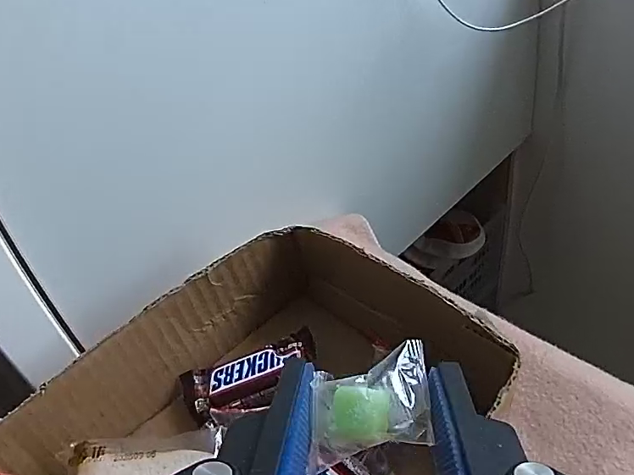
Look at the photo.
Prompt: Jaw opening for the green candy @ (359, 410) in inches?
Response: 0.5 inches.

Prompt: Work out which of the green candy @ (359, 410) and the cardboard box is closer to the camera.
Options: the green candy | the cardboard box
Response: the green candy

